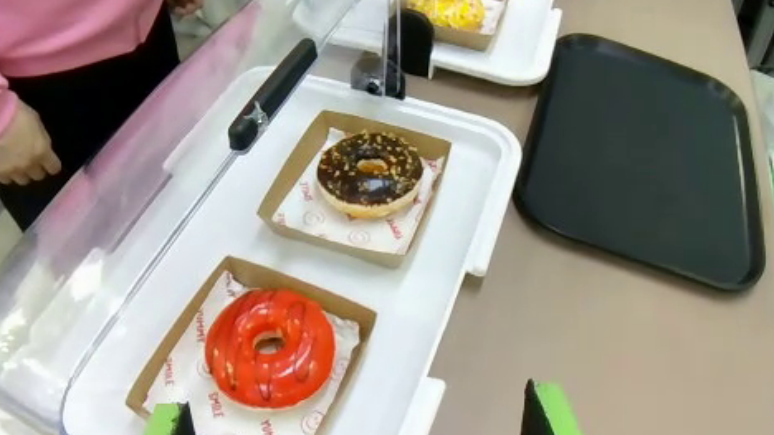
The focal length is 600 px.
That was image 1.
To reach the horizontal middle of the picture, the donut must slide right.
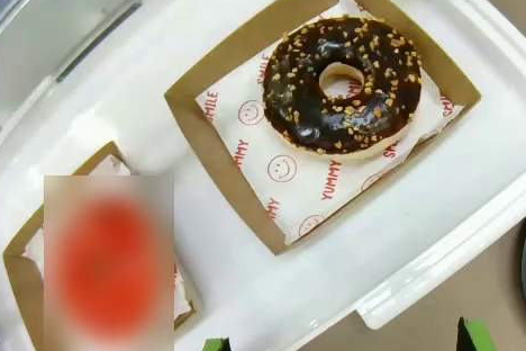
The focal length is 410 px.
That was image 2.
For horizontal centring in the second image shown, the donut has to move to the left.
